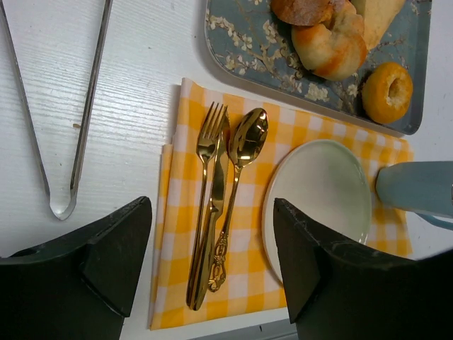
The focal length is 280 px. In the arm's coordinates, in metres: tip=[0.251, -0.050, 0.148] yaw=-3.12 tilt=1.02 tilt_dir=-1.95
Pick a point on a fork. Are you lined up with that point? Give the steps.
Fork: at (208, 136)
Going straight down, the gripper lands at: (139, 192)
Offset right in the image ≈ 0.068 m
Offset up in the image ≈ 0.058 m
Image right, in the arm's axes = (cos(yaw), sin(yaw)) = (cos(-3.12), sin(-3.12)) = (-1.000, -0.022)
Image up, in the arm's axes = (-sin(yaw), cos(yaw)) = (0.022, -1.000)
Move = offset right · image right + offset up · image up = 0.068 · (-1.000, -0.022) + 0.058 · (0.022, -1.000) = (-0.067, -0.059) m
Target = tip + move = (0.251, -0.050) + (-0.067, -0.059) = (0.184, -0.109) m
Distance to move = √((-0.067)² + (-0.059)²) = 0.089 m
Lined up (within 0.02 m)? 0.089 ≥ 0.02, so no
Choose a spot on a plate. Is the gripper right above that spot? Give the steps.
Plate: at (321, 177)
Going straight down, the gripper lands at: (139, 192)
Offset right in the image ≈ 0.242 m
Offset up in the image ≈ 0.015 m
Image right, in the arm's axes = (cos(yaw), sin(yaw)) = (cos(-3.12), sin(-3.12)) = (-1.000, -0.022)
Image up, in the arm's axes = (-sin(yaw), cos(yaw)) = (0.022, -1.000)
Move = offset right · image right + offset up · image up = 0.242 · (-1.000, -0.022) + 0.015 · (0.022, -1.000) = (-0.242, -0.020) m
Target = tip + move = (0.251, -0.050) + (-0.242, -0.020) = (0.009, -0.070) m
Distance to move = √((-0.242)² + (-0.020)²) = 0.243 m
Lined up (within 0.02 m)? 0.243 ≥ 0.02, so no
